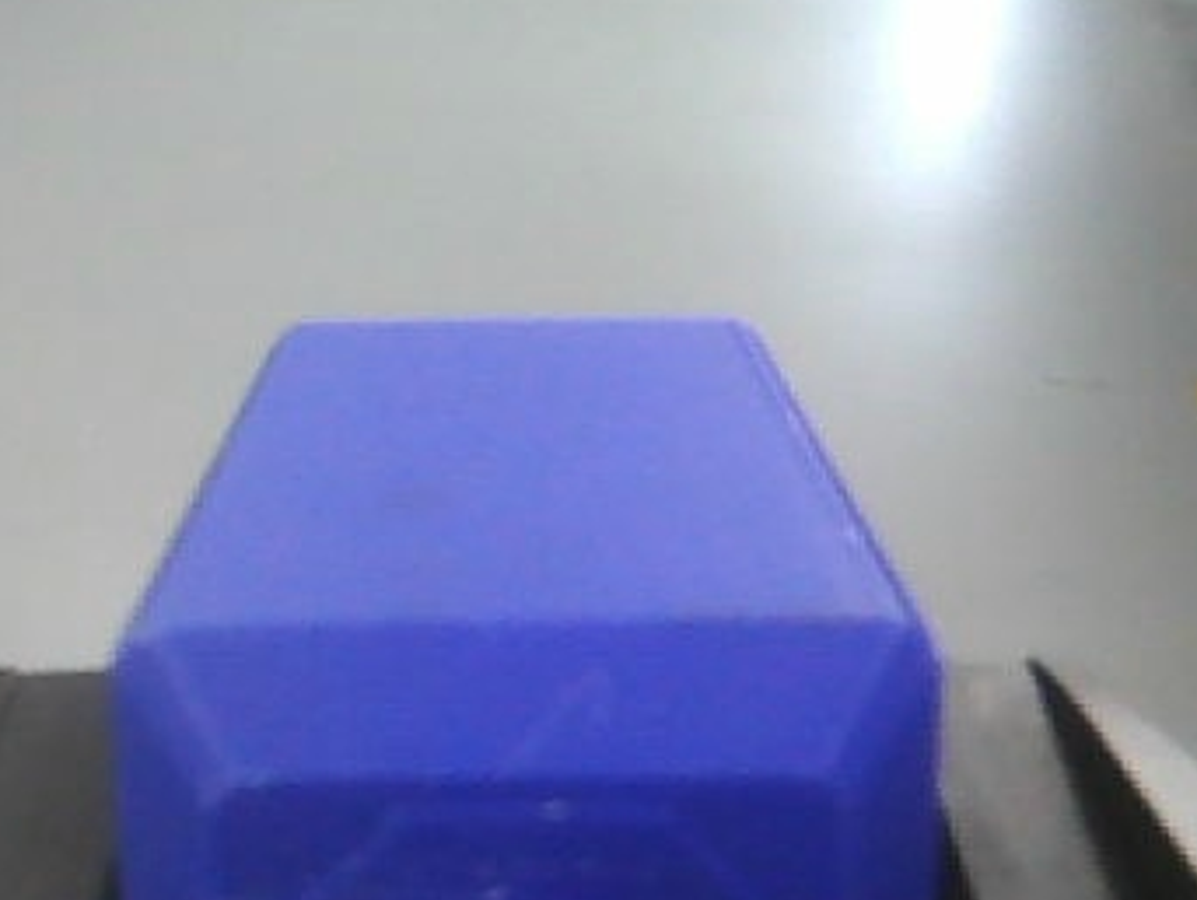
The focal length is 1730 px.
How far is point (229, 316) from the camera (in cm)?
176.0
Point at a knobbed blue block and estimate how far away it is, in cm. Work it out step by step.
Pixel: (530, 667)
Opposite edges: (120, 765), (932, 765)
Apparent size = 932 − 120 = 812 px
True size ≈ 4.0 cm
Depth = focal length × true size / apparent size = 1730 × 4.0 / 812 = 8.5 cm
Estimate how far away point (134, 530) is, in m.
1.52
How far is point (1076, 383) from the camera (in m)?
1.65
